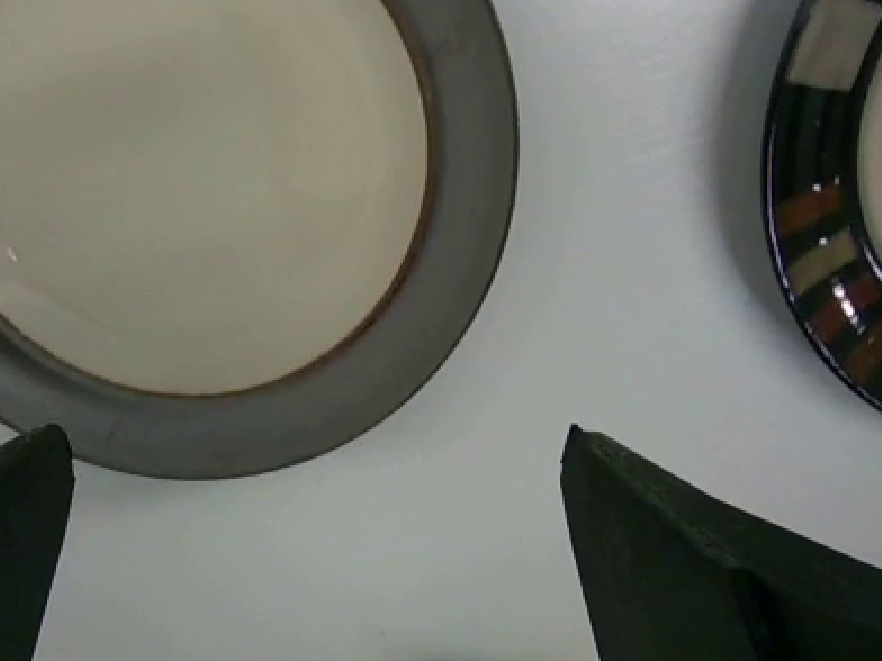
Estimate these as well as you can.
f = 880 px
claw tip to the plate at <160, 84> distance: 18.4 centimetres
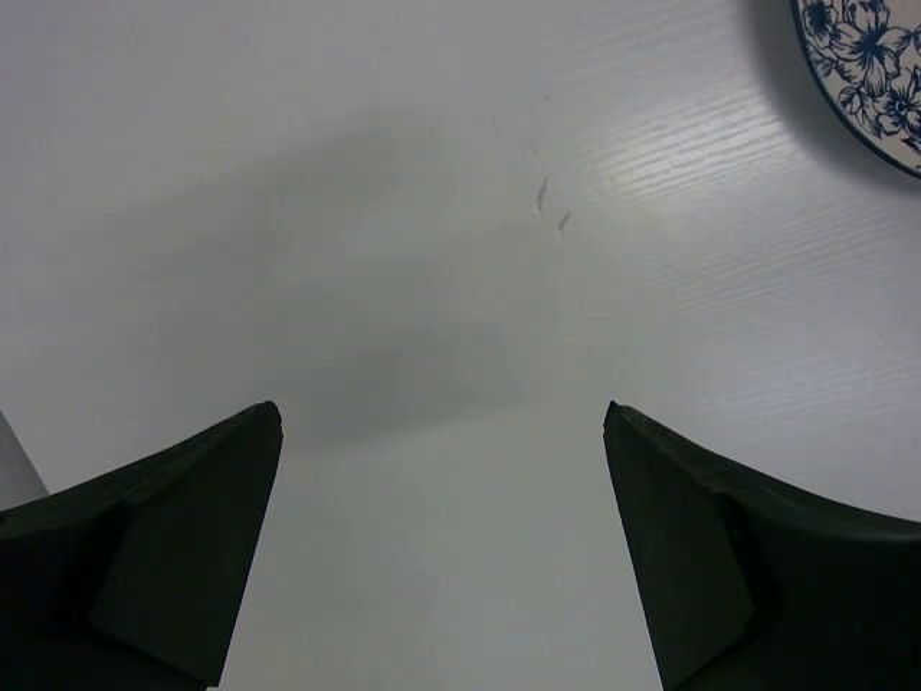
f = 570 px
claw tip to the blue floral plate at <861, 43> distance: 24.0 centimetres
